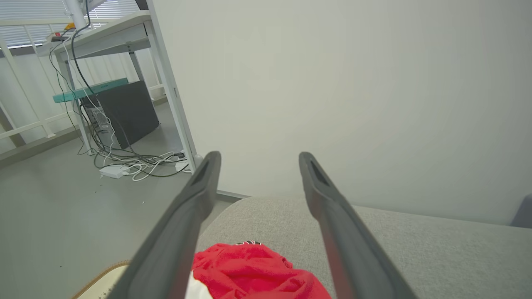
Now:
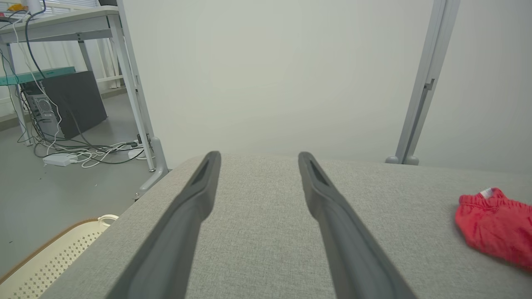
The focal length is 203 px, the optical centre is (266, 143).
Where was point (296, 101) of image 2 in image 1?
[377, 112]
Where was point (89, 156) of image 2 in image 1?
[139, 168]
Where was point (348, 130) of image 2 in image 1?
[463, 152]
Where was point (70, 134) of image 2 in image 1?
[124, 144]
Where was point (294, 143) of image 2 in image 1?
[371, 168]
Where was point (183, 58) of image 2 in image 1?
[223, 64]
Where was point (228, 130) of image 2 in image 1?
[280, 149]
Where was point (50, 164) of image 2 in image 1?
[105, 176]
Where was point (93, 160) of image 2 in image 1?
[143, 172]
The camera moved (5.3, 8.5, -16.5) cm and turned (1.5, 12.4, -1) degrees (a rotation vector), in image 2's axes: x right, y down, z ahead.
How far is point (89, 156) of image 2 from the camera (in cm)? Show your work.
In image 1: (139, 168)
Lens distortion: too large to triangulate
Depth by eye: about 116.8 cm
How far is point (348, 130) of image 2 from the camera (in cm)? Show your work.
In image 1: (463, 152)
Lens distortion: too large to triangulate
Depth by eye: about 67.8 cm
